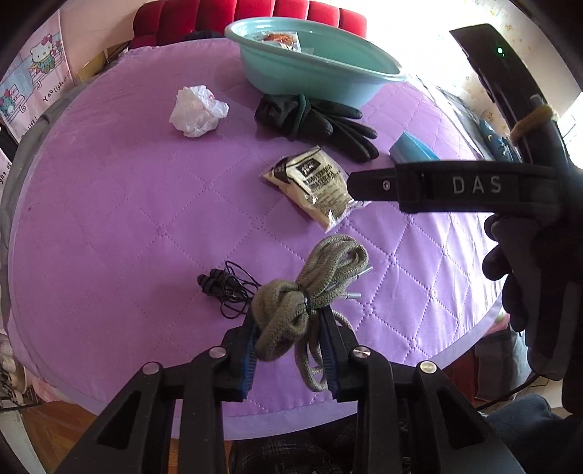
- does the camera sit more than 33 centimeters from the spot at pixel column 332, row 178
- No.
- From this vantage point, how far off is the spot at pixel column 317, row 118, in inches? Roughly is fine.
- 8 inches.
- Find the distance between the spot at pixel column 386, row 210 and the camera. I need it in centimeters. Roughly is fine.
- 22 centimeters.
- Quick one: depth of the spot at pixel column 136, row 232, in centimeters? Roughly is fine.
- 16 centimeters.
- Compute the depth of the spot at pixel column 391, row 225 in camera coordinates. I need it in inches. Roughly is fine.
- 9 inches.
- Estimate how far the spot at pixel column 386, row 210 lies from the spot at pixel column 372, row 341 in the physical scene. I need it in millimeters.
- 136 millimeters.
